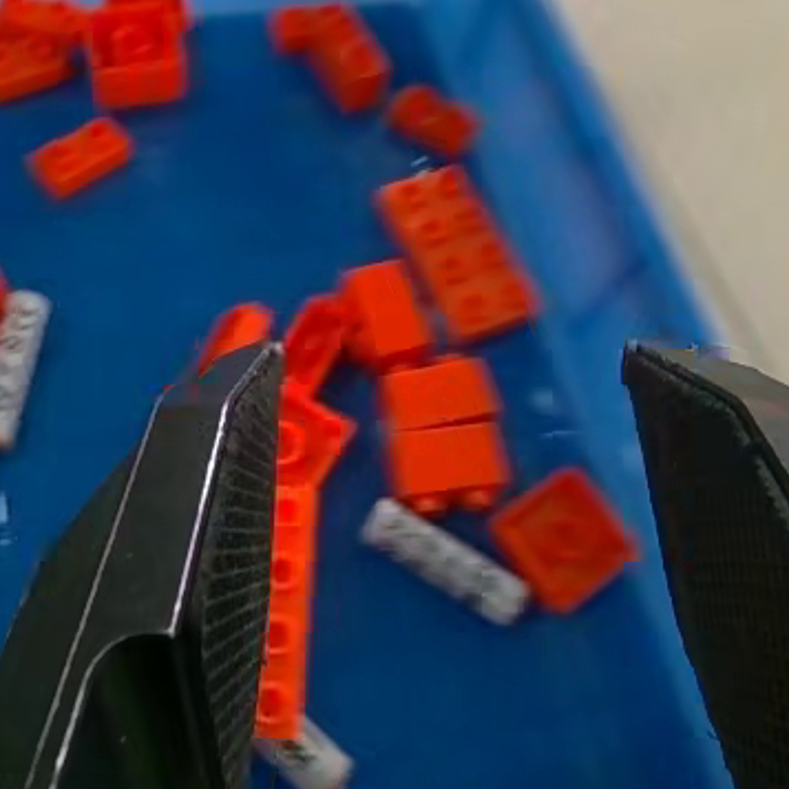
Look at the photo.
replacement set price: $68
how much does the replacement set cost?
it costs $68.
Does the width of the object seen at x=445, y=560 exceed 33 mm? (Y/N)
N
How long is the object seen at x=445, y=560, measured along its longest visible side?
49 mm
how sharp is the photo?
pretty blurry overall
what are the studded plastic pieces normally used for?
they're snapped together to build things.
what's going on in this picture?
a black two-fingered gripper is over a blue tray with red-orange toy bricks and a few whitish cylinders with dark markings scattered in it.
